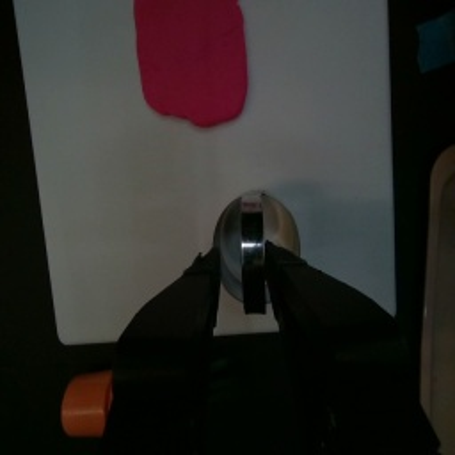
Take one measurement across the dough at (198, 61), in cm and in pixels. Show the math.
True size ~ 7.6 cm
Edges: (139, 65), (245, 59)
Apparent size = sqrt((245 - 139)**2 + (65 - 59)**2) = 106 px
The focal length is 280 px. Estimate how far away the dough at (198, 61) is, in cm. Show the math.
Distance = focal length * true size / apparent size = 280 * 7.6 / 106 = 20.1 cm
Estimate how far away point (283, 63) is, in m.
0.189
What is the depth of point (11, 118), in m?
0.216
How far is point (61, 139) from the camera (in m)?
0.210
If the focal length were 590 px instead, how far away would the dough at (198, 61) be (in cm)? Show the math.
Distance = focal length * true size / apparent size = 590 * 7.6 / 106 = 42.3 cm
